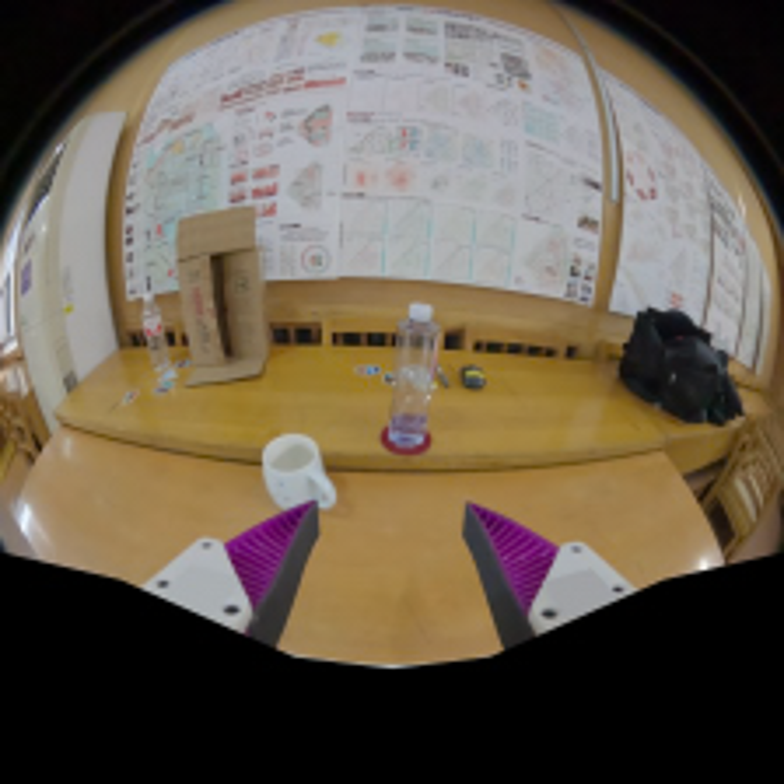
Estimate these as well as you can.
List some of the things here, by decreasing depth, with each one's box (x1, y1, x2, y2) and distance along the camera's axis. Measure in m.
wooden chair: [595, 340, 626, 360]; 0.930 m
wooden chair: [270, 322, 322, 346]; 0.915 m
wooden chair: [466, 326, 578, 357]; 0.903 m
wooden chair: [322, 315, 399, 346]; 0.887 m
tape measure: [462, 364, 486, 388]; 0.691 m
cardboard box: [178, 206, 270, 385]; 0.657 m
clear plastic bottle: [144, 294, 172, 371]; 0.639 m
white mug: [262, 434, 336, 508]; 0.454 m
clear plastic bottle: [388, 304, 441, 448]; 0.416 m

